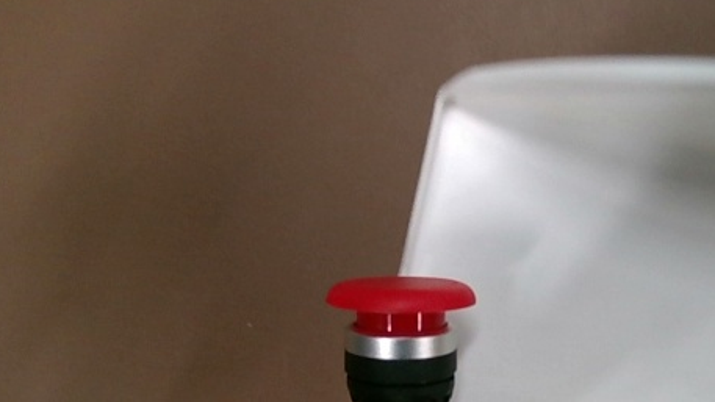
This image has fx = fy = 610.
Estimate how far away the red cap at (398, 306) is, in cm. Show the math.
Physical size ≈ 3.5 cm
Edge pixels: (332, 306), (470, 306)
Size in pixels = 470 - 332 = 138 px
Depth = focal length · physical size / size in pixels = 610 · 3.5 / 138 = 15.5 cm
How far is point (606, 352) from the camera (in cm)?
20.8
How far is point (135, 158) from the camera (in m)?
0.36
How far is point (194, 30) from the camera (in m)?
0.36
